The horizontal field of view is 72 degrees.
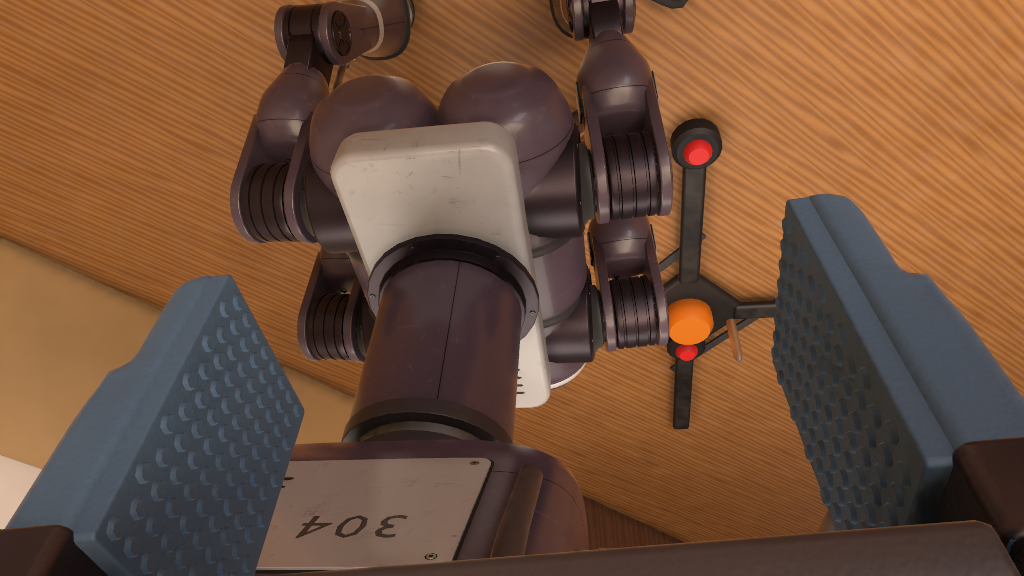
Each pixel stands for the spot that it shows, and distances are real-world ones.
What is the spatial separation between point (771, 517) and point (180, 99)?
6.884 feet

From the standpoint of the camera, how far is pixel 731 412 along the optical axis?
1.929m

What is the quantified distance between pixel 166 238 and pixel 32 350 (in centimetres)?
36.4

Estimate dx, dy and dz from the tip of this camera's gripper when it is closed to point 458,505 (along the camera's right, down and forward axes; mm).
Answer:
(-29, 112, 248)

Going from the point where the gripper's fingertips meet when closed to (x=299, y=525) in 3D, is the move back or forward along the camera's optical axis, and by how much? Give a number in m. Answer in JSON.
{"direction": "forward", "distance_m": 0.237}

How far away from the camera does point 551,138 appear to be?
73.0 cm

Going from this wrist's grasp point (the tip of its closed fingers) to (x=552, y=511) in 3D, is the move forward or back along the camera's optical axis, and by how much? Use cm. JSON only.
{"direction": "forward", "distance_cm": 25.9}

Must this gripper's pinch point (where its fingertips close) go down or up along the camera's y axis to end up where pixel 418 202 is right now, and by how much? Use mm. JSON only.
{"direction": "up", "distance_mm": 93}

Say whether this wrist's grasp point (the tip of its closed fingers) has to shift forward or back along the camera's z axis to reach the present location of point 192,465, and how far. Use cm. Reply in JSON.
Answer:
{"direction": "back", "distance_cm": 2.5}

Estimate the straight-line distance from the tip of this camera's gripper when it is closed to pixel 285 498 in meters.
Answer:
0.324

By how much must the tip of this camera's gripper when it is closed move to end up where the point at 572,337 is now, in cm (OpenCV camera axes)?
(7.7, 5.8, 77.5)

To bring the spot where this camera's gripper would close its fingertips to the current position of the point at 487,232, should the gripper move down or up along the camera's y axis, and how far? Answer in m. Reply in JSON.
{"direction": "up", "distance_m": 0.064}

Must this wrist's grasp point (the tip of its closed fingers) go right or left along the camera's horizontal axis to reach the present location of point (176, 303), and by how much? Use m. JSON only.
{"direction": "left", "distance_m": 0.057}

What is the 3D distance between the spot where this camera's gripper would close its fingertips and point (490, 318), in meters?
0.578

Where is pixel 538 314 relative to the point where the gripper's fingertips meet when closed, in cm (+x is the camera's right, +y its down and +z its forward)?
(3.1, 2.6, 70.8)

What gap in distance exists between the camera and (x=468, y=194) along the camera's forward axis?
708 millimetres

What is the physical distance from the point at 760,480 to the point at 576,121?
1.438 metres

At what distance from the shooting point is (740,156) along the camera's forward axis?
135.4cm

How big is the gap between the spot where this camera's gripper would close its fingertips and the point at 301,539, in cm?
27.3

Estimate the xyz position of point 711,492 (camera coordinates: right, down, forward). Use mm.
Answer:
(631, 647, 2230)
